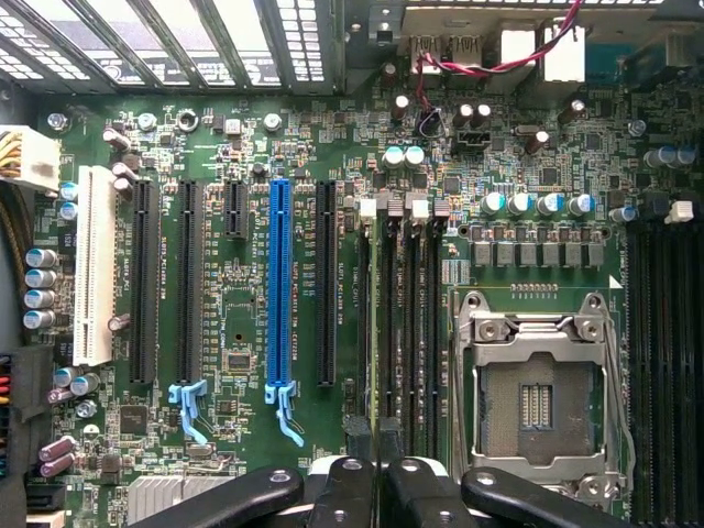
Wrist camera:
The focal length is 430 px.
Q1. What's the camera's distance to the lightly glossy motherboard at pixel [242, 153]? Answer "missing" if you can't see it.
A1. approx. 20.2 cm

